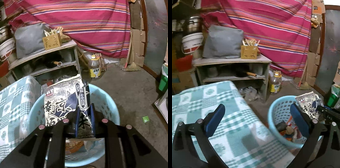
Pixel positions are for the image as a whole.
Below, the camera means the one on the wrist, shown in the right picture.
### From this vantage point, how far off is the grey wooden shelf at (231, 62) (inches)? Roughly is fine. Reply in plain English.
The depth of the grey wooden shelf at (231, 62) is 26 inches.

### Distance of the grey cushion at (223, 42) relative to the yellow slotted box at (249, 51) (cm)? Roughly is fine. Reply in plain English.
A string stretched from the yellow slotted box at (249, 51) to the grey cushion at (223, 42) would measure 27 centimeters.

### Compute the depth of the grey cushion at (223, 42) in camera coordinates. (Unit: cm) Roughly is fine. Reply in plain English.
The grey cushion at (223, 42) appears at a camera distance of 65 centimeters.

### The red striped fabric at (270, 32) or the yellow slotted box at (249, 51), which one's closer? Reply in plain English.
Of the yellow slotted box at (249, 51) and the red striped fabric at (270, 32), the camera is closer to the yellow slotted box.

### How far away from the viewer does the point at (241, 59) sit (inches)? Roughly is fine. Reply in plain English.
The distance between the lens and the point at (241, 59) is 28 inches.

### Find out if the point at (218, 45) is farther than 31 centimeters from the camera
yes

